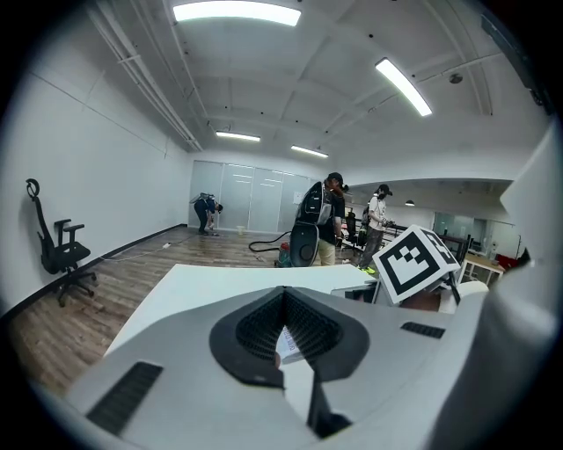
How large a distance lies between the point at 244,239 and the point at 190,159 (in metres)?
3.275

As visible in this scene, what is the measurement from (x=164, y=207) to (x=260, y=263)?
114.94 inches

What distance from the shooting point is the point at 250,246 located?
116.18 inches

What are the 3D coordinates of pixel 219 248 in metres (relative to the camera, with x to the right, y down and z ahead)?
(-1.290, 0.502, 2.575)

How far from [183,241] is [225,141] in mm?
3462

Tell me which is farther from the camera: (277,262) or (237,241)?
(237,241)

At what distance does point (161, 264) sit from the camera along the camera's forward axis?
4.884 feet

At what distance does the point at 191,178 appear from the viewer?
12.358 feet

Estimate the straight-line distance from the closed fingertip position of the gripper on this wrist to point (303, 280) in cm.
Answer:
44.9

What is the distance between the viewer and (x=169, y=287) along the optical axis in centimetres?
31.0

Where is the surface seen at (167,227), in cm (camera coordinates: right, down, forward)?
(-307.0, 8.3, 292.3)

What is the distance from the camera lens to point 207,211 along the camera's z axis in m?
3.463

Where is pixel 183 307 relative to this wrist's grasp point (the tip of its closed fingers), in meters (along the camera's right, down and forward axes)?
(-0.263, 0.163, 0.154)

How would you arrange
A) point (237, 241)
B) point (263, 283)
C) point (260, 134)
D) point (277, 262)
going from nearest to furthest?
point (263, 283) < point (277, 262) < point (237, 241) < point (260, 134)

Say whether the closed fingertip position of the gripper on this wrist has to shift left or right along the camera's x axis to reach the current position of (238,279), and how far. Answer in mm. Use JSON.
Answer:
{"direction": "left", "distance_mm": 169}

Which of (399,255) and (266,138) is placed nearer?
(399,255)

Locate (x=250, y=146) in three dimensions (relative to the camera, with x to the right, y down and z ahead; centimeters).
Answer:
(-107.5, -265.8, 408.0)

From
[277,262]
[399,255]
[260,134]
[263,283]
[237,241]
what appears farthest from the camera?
[260,134]

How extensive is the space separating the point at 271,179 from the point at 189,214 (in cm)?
301.5

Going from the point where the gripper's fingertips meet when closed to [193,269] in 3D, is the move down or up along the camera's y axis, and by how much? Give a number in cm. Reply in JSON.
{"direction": "down", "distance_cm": 12.5}

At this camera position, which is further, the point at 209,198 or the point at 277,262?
the point at 209,198

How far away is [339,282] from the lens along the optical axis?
0.517 m

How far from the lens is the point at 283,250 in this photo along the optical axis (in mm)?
2136

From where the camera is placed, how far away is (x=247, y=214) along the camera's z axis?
4366 millimetres

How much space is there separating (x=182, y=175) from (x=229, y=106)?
7.968 ft

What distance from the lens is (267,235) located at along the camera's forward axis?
14.371 ft

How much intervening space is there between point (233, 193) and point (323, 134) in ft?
11.200
